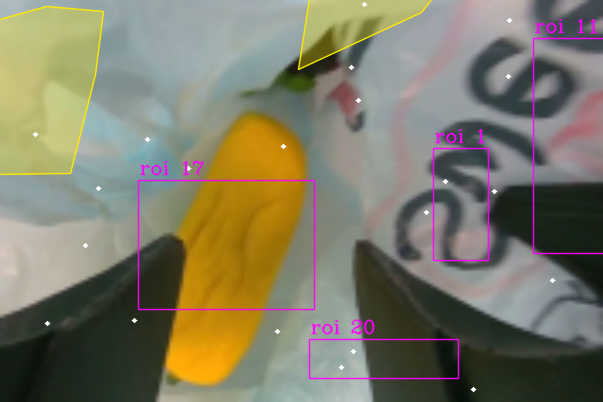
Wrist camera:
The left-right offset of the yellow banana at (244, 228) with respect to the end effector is 1.1 cm to the left.
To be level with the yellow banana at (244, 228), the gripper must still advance 2.6 cm.
